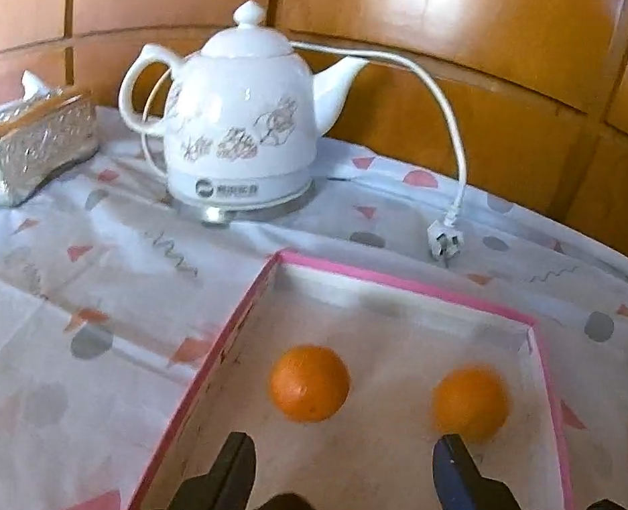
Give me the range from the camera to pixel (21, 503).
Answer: around 5.3 inches
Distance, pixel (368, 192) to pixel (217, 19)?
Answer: around 12.0 inches
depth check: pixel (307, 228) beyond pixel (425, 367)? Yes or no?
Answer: yes
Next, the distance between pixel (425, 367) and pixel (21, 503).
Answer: around 9.6 inches
